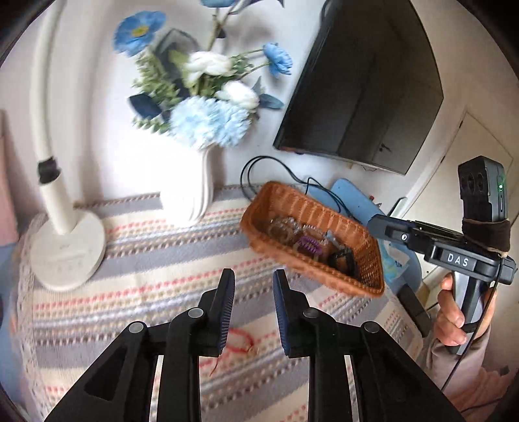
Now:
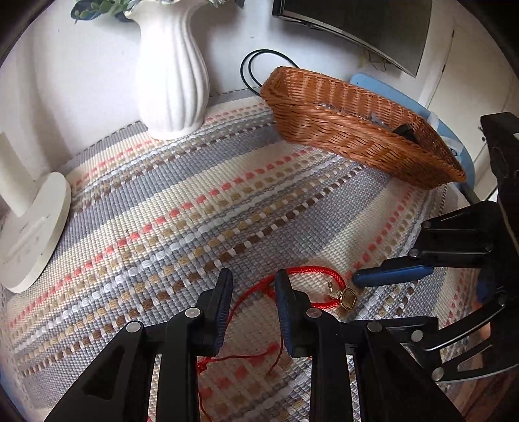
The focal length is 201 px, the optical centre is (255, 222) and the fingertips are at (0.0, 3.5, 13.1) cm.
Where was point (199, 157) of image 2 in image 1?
[195, 248]
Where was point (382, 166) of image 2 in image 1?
[313, 278]
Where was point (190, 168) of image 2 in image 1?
[188, 255]
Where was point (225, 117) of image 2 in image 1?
[219, 216]
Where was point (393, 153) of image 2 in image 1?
[318, 275]
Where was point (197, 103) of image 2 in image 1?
[202, 205]
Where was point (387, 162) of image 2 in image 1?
[317, 276]
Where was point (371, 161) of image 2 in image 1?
[306, 274]
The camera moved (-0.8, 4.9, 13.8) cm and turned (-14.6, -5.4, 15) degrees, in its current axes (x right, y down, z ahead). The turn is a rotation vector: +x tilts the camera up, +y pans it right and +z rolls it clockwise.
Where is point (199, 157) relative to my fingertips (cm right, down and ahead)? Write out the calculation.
Match in image 1: (195, 248)
Lens distortion: too large to triangulate
Depth ~ 19.5 cm
Right of the camera ~ -5.7 cm
Down from the camera ~ -6.7 cm
From the fingertips = (right, down, depth) - fingertips = (-5.7, -6.7, 19.5) - (0.0, 3.5, 13.1) = (-5.7, -10.2, 6.4) cm
Would closing now pinch that exact spot? no
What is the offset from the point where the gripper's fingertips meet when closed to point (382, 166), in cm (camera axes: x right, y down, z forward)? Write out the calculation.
Match in image 1: (313, 278)
Lens distortion: too large to triangulate
Depth ~ 20.6 cm
Right of the camera ~ 15.8 cm
Down from the camera ~ -6.9 cm
From the fingertips = (right, down, depth) - fingertips = (15.8, -6.9, 20.6) - (0.0, 3.5, 13.1) = (15.8, -10.4, 7.5) cm
Would closing now pinch that exact spot? no
